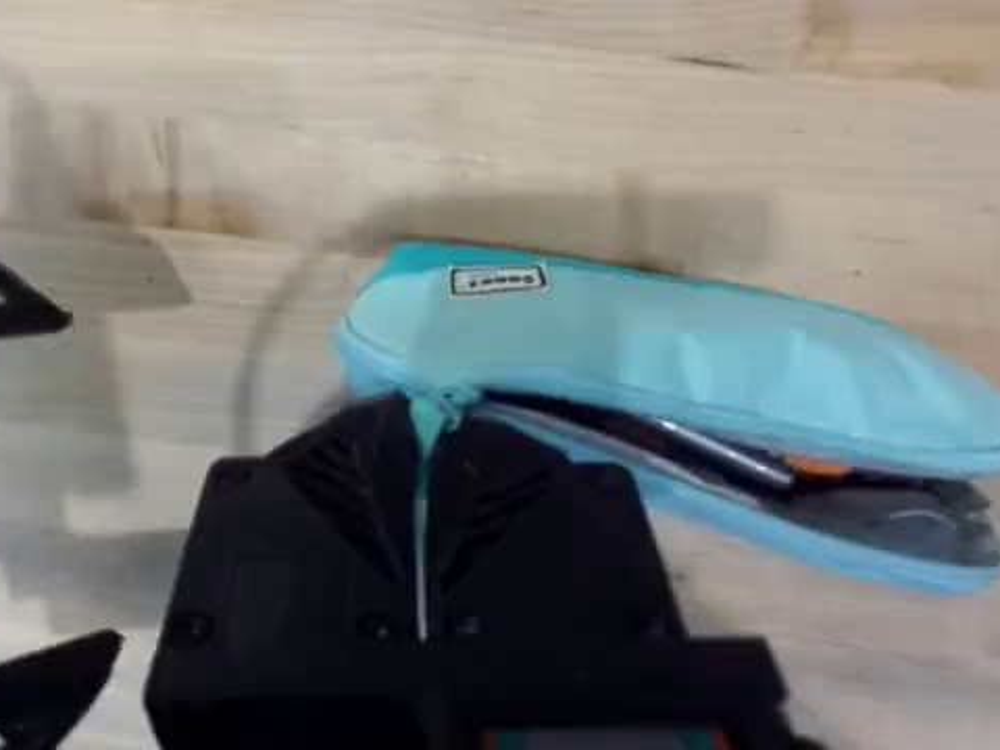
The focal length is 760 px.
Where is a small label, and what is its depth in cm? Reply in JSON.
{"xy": [478, 280], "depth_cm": 26.1}
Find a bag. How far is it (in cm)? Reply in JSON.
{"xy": [803, 430], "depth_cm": 23.1}
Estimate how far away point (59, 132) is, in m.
0.319
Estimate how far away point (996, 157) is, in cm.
30.0
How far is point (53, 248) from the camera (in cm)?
32.4
